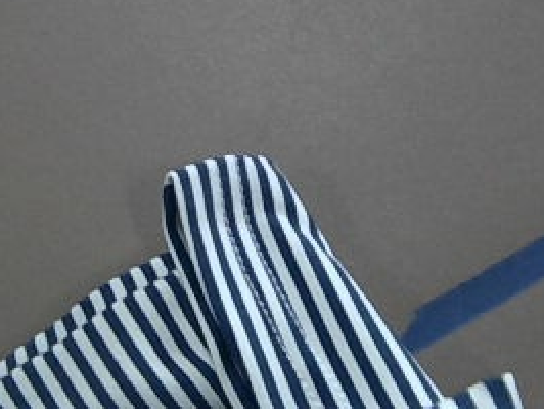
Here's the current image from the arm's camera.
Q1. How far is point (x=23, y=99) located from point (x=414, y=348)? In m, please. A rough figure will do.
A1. Just about 0.14 meters.

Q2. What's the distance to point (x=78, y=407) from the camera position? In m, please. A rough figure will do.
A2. 0.24 meters, roughly.

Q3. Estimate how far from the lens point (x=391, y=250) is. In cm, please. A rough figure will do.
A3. 26 centimeters, roughly.

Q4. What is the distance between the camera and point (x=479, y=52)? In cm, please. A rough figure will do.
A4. It's about 29 centimeters away.

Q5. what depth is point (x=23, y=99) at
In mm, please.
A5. Estimated at 286 millimeters.

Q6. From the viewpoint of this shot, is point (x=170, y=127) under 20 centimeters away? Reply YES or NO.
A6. NO

